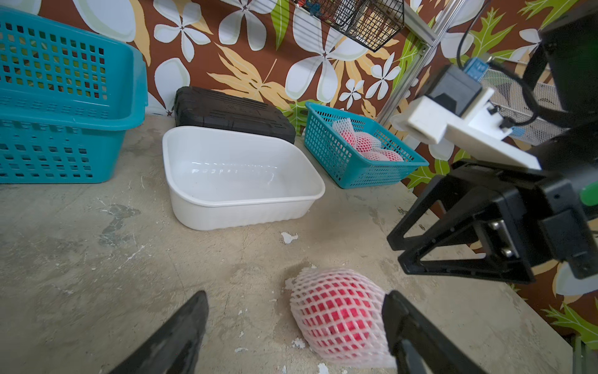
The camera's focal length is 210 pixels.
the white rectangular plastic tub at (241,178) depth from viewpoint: 15.4 inches.
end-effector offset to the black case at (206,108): 6.7 inches to the left, 1.2 inches up, 13.8 inches forward.
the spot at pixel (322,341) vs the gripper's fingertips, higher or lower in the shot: Lower.
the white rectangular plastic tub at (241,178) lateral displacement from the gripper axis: 4.1 inches to the left.
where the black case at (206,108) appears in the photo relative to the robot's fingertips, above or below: Above.
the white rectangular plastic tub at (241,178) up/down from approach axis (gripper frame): 3.1 inches down.
